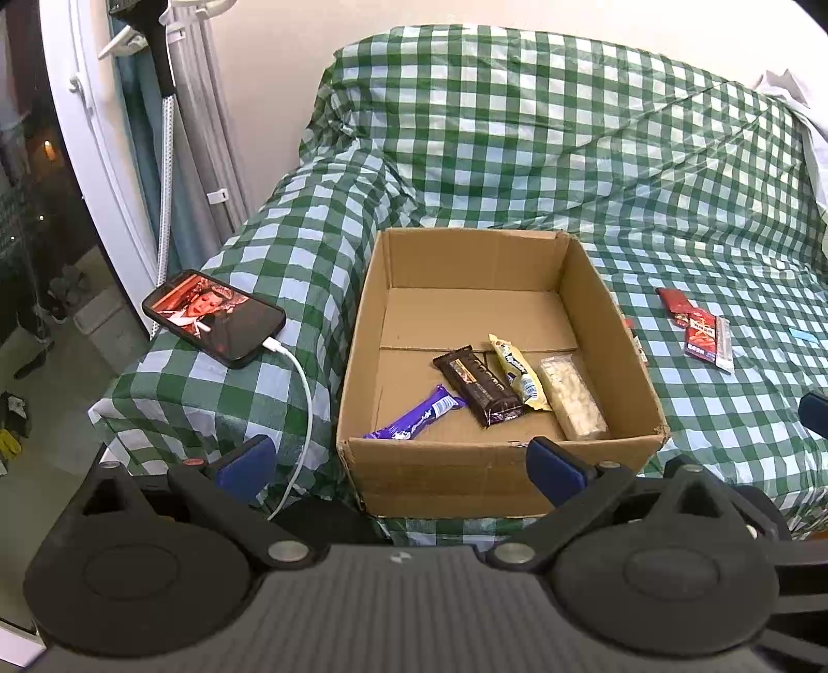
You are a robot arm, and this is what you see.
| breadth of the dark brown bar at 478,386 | 5 centimeters |
